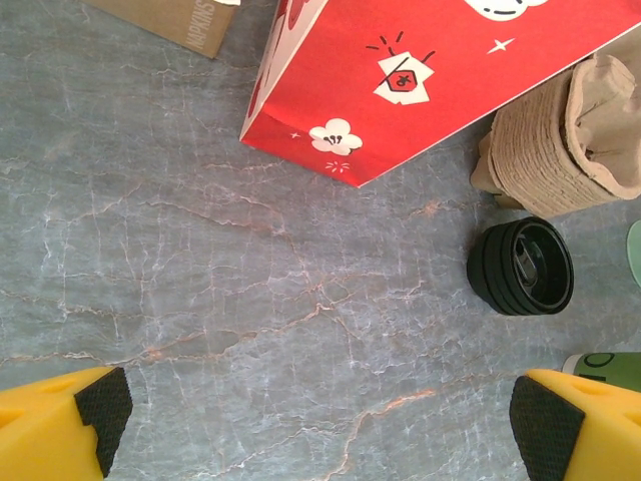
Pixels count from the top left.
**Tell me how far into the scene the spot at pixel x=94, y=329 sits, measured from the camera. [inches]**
9.5

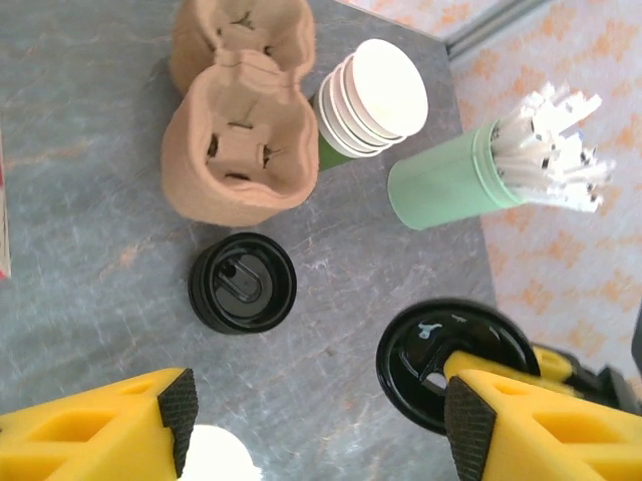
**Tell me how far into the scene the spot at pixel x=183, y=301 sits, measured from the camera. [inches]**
14.3

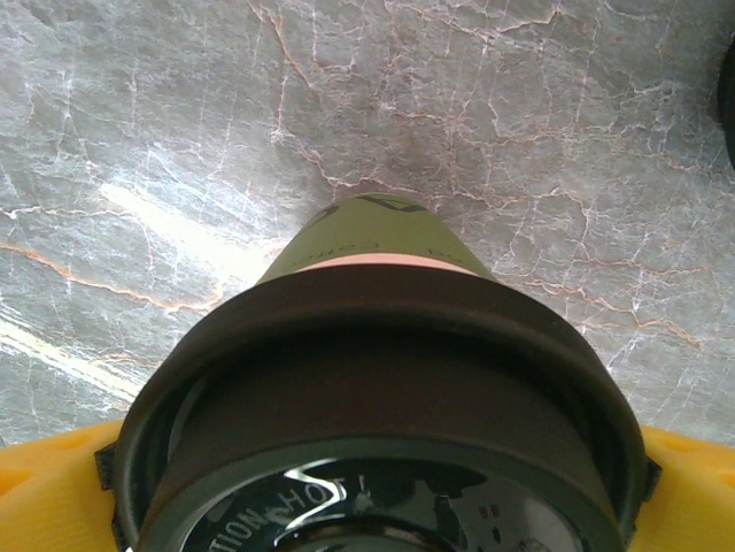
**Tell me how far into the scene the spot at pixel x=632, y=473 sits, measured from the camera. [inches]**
2.8

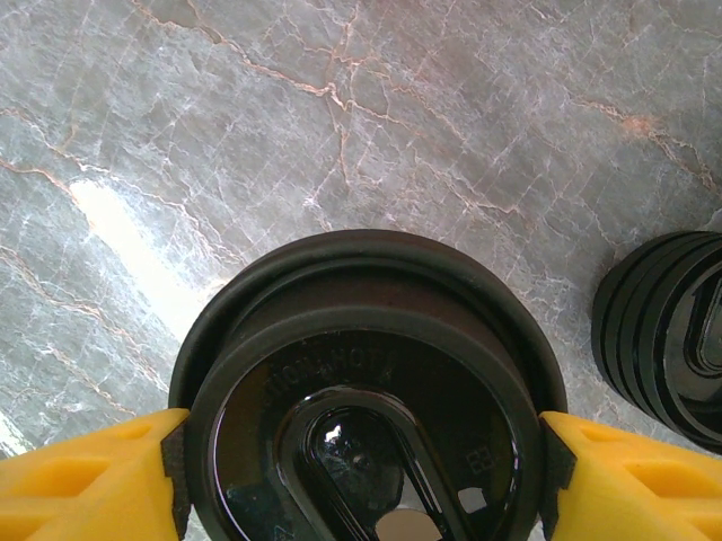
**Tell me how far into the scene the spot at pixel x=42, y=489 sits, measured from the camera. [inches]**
2.6

